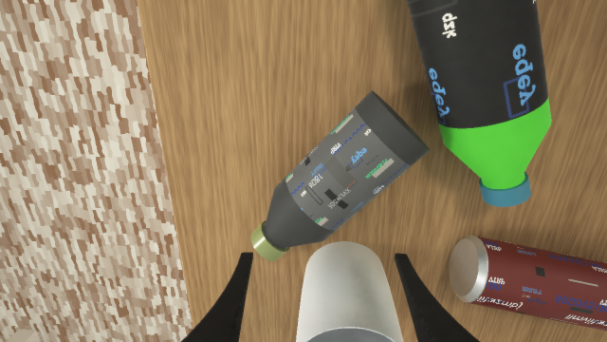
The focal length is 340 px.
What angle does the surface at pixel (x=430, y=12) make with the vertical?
35 degrees

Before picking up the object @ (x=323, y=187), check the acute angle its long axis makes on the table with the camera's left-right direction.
48 degrees

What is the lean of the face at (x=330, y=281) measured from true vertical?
1 degree

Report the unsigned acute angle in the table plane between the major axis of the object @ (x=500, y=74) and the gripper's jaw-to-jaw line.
68 degrees

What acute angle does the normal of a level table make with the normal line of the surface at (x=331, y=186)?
17 degrees

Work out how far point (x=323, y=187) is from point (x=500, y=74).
11.8cm

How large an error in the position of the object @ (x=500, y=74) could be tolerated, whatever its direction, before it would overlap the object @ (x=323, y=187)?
1.0cm

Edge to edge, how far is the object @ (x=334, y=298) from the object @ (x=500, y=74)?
9.7cm

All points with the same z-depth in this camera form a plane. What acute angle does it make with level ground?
24 degrees

